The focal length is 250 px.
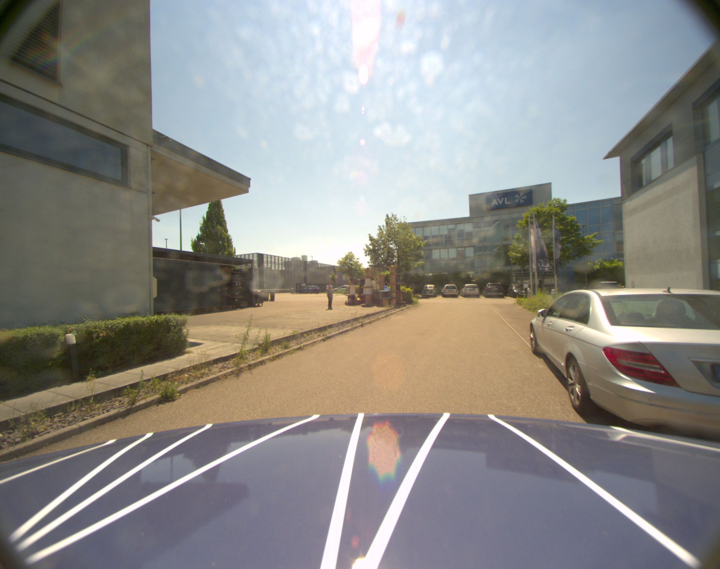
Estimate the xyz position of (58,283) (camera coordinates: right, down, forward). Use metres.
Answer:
(-5.44, -0.07, 4.54)

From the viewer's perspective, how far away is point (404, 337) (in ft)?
27.2

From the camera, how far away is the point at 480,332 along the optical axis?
8.98 m

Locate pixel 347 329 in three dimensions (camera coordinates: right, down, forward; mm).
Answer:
(-543, 1602, 9506)

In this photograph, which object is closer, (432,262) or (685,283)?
(685,283)

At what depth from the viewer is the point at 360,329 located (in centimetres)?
993

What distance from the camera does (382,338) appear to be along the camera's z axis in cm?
833

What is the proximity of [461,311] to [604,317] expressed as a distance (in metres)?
13.5

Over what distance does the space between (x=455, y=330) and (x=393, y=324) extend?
2.78 meters

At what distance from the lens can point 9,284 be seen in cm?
407

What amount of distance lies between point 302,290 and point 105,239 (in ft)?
140

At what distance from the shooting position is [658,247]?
38.4 ft

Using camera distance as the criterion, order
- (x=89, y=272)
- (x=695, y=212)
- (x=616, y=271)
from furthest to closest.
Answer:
1. (x=616, y=271)
2. (x=695, y=212)
3. (x=89, y=272)

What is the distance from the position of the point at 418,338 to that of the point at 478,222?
34.5m

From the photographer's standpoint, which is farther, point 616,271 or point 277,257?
point 277,257

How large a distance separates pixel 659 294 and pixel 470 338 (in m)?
11.1

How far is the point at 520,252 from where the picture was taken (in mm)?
28524

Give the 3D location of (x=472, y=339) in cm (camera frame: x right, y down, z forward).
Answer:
(340, 161, 773)

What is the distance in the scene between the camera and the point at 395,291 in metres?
18.2

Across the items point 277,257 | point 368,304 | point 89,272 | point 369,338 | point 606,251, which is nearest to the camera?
point 89,272

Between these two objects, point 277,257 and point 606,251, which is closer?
point 606,251

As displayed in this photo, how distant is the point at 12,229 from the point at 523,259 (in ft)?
110

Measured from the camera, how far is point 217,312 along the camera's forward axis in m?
16.2
